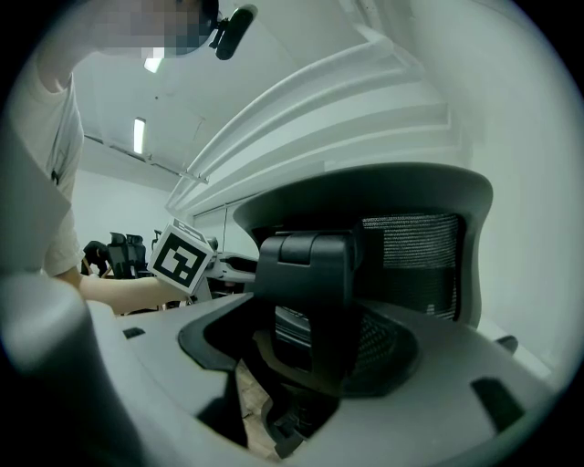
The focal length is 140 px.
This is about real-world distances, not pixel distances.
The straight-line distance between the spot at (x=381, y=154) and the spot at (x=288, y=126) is 72.1cm.
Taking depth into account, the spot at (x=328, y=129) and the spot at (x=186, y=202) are 307.5cm apart.
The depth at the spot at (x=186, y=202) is 253.7cm.
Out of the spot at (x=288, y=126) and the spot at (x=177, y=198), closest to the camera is the spot at (x=288, y=126).
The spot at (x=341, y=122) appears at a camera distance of 80.3cm.
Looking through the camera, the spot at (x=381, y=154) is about 77.1cm away.
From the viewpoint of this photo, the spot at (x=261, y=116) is 84.7cm away.
